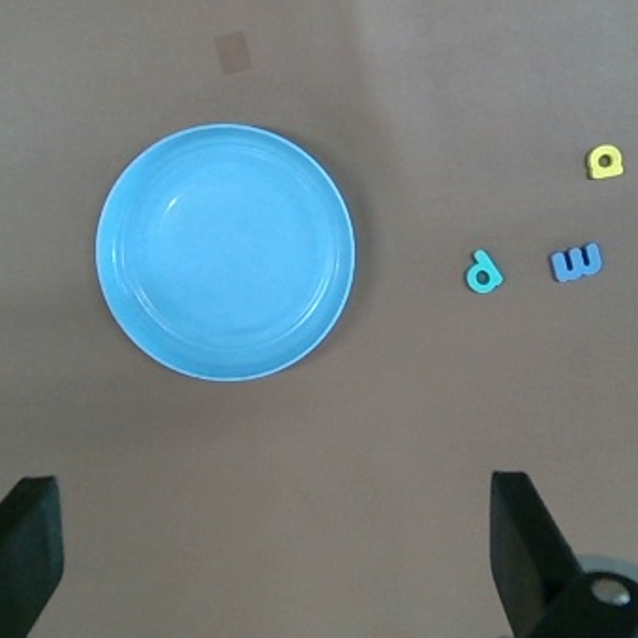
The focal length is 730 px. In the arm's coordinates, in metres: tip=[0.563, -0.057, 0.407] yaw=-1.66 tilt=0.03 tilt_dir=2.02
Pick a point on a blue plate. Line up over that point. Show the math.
Blue plate: at (227, 248)
Where the gripper would land: (324, 239)
Gap right in the picture ≈ -0.076 m
Gap up in the picture ≈ -0.006 m
Picture right, in the arm's axes = (cos(yaw), sin(yaw)) = (cos(-1.66), sin(-1.66)) = (-0.089, -0.996)
Picture up, in the arm's axes = (-sin(yaw), cos(yaw)) = (0.996, -0.089)
Move = gap right · picture right + gap up · picture up = -0.076 · (-0.089, -0.996) + (-0.006) · (0.996, -0.089) = (0.001, 0.076) m
Target = tip + move = (0.563, -0.057) + (0.001, 0.076) = (0.564, 0.019) m
Distance to move = √(0.001² + 0.076²) = 0.076 m
Already lined up (within 0.02 m)? 0.076 ≥ 0.02, so no
